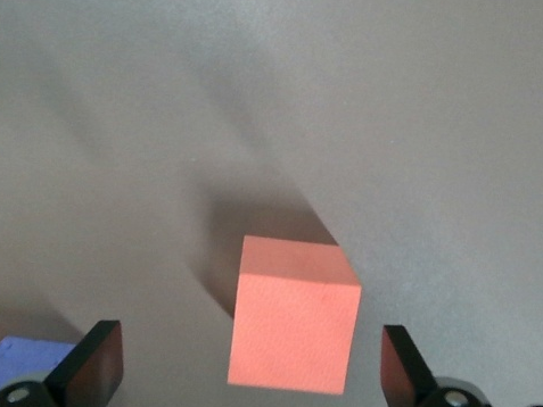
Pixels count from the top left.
Operator: Nearer to camera: the purple block at (19, 358), or the pink block at (297, 295)?
Robot: The pink block.
Operator: How wide does the hand have to open to take the pink block at (297, 295)? Answer in cm.
Robot: Roughly 5.9 centimeters.
